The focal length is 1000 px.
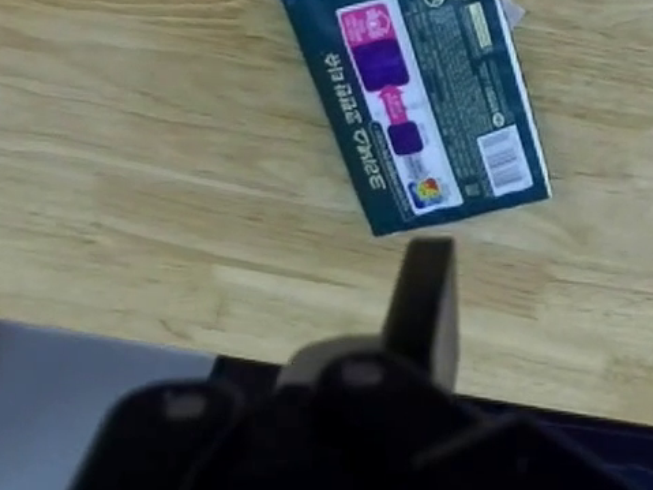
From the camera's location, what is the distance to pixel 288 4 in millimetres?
542

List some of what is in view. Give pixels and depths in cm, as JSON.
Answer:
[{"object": "dark green pack", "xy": [431, 100], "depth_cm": 55.0}]

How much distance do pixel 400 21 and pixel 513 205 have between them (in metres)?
0.13

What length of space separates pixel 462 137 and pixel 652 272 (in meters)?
0.16

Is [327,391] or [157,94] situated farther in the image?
[157,94]

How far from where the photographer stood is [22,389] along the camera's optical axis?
4.826ft

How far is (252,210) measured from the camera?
645 mm

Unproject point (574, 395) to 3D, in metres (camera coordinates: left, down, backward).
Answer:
(-0.169, 0.104, -0.677)

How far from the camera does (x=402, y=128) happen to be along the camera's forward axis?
562 millimetres

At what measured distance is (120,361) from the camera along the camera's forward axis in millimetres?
1532

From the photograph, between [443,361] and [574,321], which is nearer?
[443,361]

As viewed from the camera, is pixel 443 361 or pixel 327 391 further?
pixel 443 361

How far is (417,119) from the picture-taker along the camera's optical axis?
0.56 metres

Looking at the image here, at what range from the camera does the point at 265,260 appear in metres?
0.66

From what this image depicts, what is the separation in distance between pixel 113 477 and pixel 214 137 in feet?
1.73

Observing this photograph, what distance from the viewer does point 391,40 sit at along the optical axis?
0.54 m

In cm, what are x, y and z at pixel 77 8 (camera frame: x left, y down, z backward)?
(13.7, -13.4, -59.6)

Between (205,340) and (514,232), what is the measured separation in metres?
0.22
